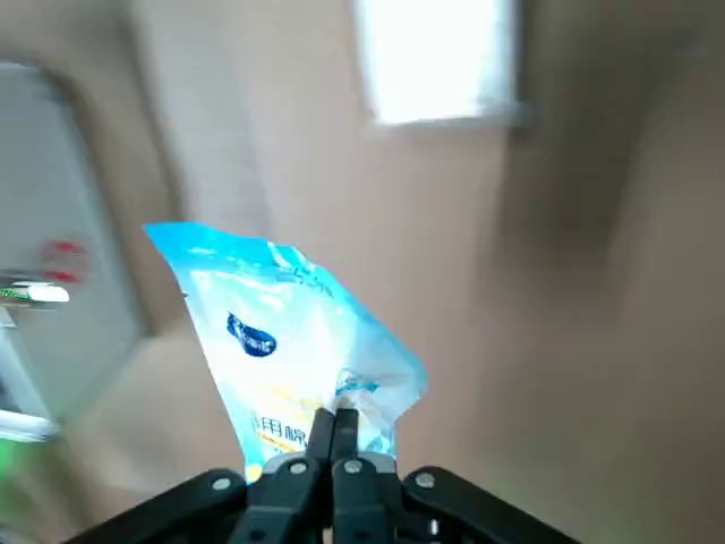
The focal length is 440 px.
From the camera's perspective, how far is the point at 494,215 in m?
0.28

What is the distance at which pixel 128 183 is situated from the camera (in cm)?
32.4

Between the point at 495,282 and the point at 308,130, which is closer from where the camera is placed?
the point at 308,130

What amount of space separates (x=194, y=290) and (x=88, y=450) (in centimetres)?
53.9

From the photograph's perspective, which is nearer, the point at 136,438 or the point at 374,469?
the point at 374,469

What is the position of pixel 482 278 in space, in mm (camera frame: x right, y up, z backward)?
(82, -3, -305)

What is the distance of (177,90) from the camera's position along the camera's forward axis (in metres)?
0.28

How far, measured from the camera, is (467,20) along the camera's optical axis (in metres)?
0.22

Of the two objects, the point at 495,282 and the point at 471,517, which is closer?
the point at 471,517

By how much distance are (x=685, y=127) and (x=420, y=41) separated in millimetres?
148

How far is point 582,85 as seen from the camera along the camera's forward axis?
0.758 feet

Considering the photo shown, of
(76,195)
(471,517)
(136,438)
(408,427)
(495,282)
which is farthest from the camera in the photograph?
(136,438)

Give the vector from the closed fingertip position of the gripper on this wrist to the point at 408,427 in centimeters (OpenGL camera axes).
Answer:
(4.9, -8.7, -24.7)

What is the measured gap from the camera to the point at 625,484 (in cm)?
38.3

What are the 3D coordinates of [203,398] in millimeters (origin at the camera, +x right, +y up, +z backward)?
(-163, -126, -443)

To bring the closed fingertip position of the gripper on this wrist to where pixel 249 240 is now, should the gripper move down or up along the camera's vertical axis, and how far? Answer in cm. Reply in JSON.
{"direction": "up", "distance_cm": 6.5}

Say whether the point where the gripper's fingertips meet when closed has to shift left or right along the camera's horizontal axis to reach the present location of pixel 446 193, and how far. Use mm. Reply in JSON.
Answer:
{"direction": "right", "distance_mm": 61}

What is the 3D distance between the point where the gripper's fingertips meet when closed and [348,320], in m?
0.04

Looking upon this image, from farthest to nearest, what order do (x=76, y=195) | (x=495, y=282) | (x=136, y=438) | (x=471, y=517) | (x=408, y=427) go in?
(x=136, y=438) → (x=408, y=427) → (x=76, y=195) → (x=495, y=282) → (x=471, y=517)

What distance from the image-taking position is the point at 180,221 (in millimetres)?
332

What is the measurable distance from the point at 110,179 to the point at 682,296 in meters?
0.41

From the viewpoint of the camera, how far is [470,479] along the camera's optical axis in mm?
424

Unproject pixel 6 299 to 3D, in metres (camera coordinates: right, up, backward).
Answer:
(-0.235, -0.017, -0.285)

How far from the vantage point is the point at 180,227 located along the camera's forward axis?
14.4cm

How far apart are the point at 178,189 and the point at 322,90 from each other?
134 millimetres

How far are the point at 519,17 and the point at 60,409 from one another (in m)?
0.42

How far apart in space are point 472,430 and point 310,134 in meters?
0.28
